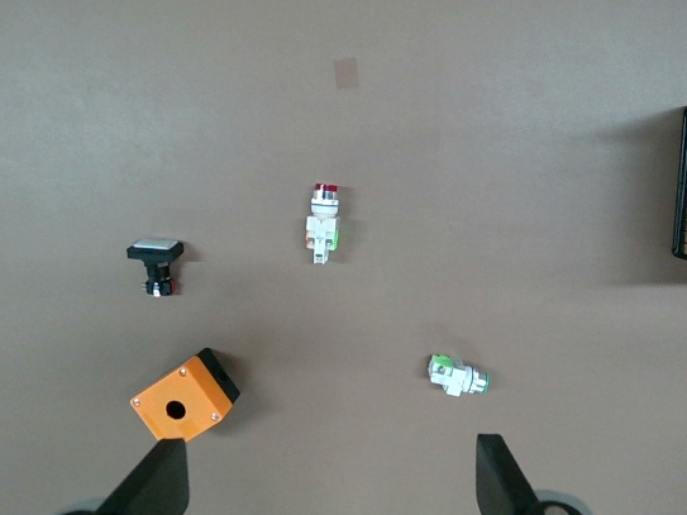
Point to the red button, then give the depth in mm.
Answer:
(323, 222), 509 mm

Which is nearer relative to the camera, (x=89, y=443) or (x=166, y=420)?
(x=166, y=420)

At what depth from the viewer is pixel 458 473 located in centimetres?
57.5

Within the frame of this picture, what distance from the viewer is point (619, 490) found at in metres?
0.557

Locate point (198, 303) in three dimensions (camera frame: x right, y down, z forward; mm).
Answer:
(-168, 53, 574)

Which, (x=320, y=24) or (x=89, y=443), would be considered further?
(x=89, y=443)

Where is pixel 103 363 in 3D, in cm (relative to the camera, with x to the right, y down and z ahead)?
(-28.9, 12.8, 59.9)

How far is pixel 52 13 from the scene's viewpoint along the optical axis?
1.766 ft

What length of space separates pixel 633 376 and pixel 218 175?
1.693ft

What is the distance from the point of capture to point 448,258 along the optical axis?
535 mm

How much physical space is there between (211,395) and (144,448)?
0.158 m

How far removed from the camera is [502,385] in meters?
0.552

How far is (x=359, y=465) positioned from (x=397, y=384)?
0.375 feet

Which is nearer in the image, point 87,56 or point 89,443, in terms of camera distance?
point 87,56

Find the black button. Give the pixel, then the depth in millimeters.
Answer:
(157,266), 544 millimeters

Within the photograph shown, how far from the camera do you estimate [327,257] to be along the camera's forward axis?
52.5cm

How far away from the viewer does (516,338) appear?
0.541 metres

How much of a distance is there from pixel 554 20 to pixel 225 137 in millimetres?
362

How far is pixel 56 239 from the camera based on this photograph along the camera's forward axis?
57.9cm
